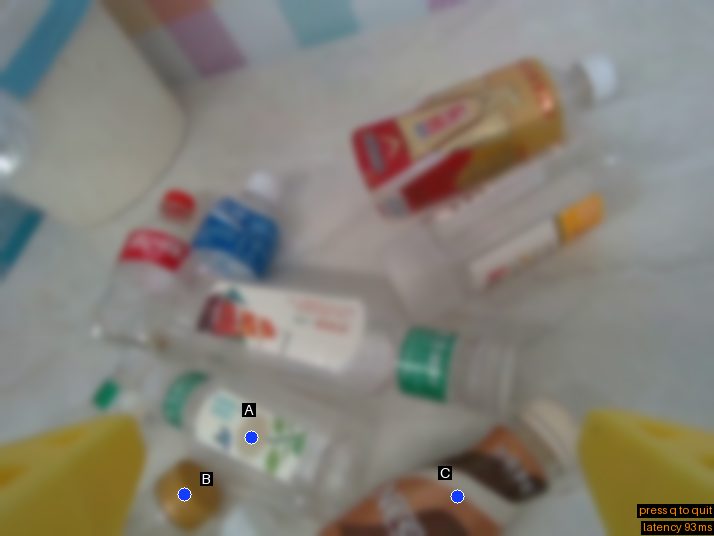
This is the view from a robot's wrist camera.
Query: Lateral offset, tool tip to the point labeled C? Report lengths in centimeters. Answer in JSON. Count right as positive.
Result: {"right_cm": 4.6}
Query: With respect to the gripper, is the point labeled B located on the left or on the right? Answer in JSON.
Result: {"result": "left"}
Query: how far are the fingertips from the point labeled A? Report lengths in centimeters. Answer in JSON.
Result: {"result_cm": 16.8}
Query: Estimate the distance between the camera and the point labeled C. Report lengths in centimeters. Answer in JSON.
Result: {"result_cm": 19.8}
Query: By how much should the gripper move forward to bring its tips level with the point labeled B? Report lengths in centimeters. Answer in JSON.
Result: {"result_cm": 10.6}
